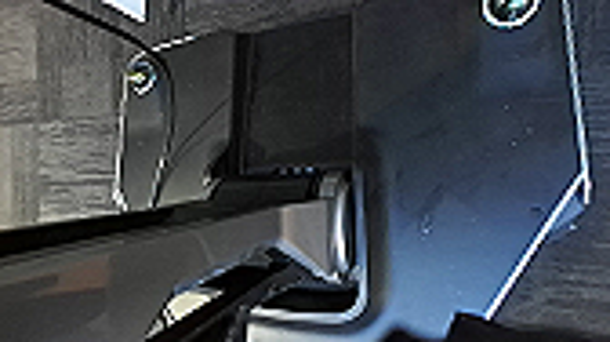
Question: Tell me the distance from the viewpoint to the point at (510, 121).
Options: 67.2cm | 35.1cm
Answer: 35.1cm

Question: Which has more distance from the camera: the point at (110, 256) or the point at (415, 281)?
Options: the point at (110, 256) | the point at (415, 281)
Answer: the point at (415, 281)

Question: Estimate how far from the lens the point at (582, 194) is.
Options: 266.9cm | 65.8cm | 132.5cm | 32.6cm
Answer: 32.6cm

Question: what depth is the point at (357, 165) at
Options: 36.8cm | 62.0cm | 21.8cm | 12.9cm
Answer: 36.8cm

